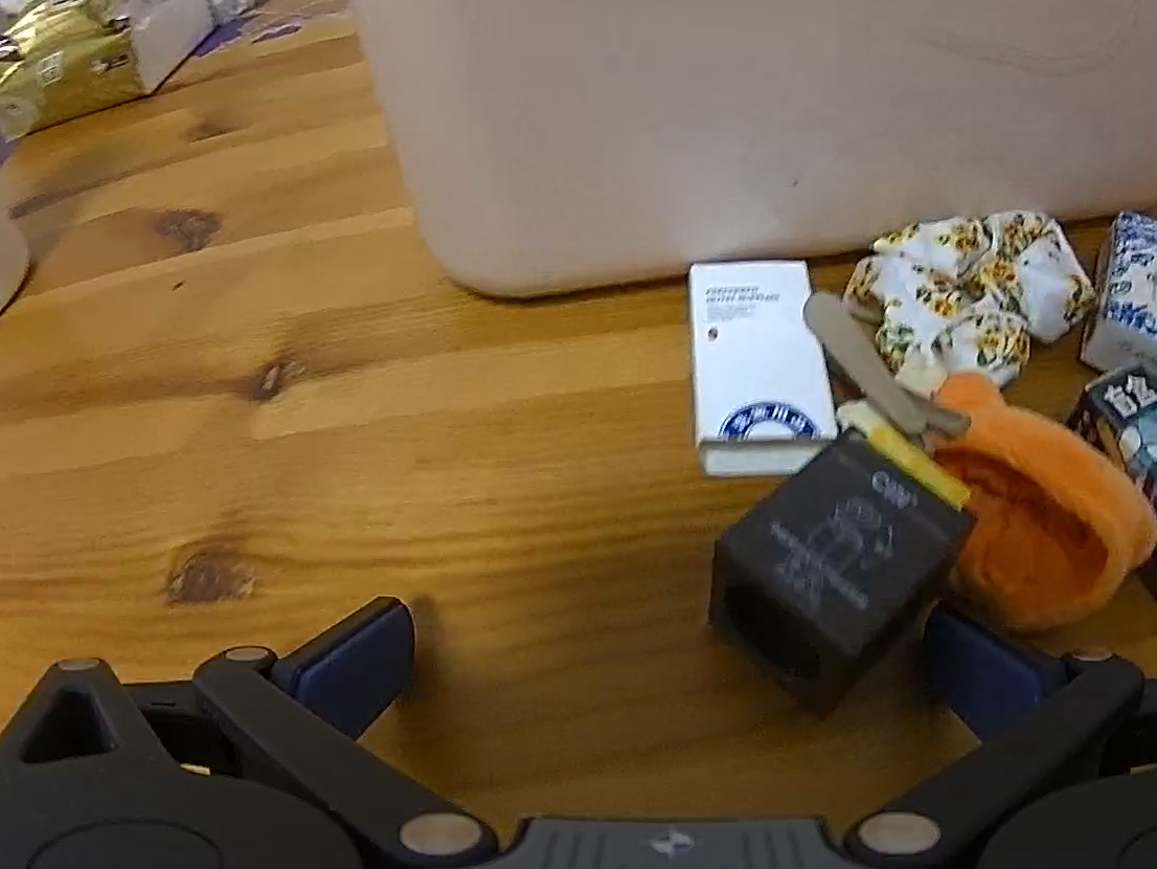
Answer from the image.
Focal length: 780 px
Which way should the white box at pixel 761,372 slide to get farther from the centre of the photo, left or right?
right
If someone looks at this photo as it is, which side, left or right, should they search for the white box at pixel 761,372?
right
